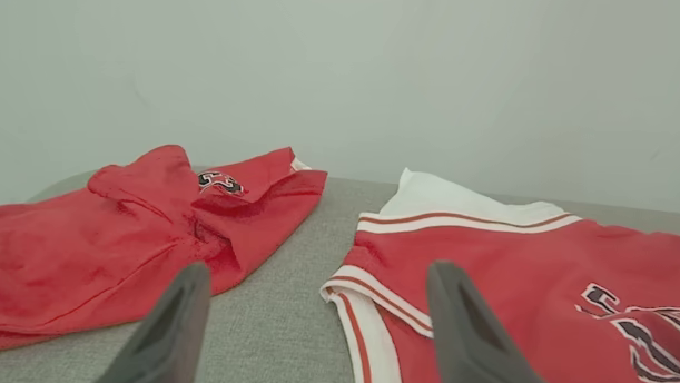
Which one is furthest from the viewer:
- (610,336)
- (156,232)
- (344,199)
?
(344,199)

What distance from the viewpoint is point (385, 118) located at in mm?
612

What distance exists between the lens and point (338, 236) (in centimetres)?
36.9

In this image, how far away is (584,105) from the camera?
588 mm

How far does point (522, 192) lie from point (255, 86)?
0.324 meters

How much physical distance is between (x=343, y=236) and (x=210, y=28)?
0.334 meters

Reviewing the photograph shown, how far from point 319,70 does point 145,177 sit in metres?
0.284

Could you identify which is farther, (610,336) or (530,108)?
(530,108)

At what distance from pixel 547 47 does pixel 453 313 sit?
1.757 feet

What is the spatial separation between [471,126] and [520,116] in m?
0.051

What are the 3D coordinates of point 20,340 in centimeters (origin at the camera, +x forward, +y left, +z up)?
(26.2, 16.2, -7.6)

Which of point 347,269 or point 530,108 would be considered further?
point 530,108

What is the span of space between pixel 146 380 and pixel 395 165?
1.851 ft

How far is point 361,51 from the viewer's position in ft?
1.921

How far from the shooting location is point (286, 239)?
0.360 m

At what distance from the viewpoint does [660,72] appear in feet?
1.866

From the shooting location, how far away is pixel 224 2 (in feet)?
1.897

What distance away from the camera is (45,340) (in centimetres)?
26.8

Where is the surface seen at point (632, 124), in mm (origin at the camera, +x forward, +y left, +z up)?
(592, -308, 70)

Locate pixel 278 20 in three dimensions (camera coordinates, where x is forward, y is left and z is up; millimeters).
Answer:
(580, 65, 179)

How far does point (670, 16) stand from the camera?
1.796 feet

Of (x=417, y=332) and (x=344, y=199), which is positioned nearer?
(x=417, y=332)

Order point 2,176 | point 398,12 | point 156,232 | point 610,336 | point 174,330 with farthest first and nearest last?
point 2,176, point 398,12, point 156,232, point 610,336, point 174,330
